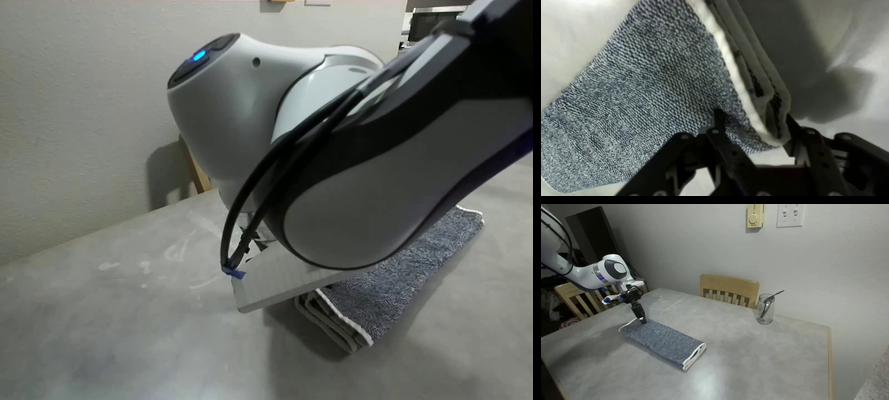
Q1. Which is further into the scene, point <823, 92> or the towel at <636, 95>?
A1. It would be the towel at <636, 95>.

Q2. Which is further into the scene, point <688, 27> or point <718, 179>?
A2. It would be point <688, 27>.

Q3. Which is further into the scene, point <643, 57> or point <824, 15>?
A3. It would be point <643, 57>.

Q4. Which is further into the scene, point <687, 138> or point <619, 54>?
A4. It would be point <619, 54>.

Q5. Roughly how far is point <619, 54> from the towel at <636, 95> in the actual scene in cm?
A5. I'd say 4.1 cm.

